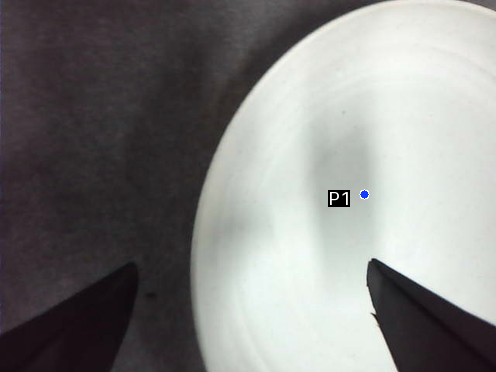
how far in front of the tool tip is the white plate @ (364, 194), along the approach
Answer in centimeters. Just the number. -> 4
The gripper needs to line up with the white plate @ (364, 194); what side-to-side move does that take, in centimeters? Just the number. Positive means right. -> +5
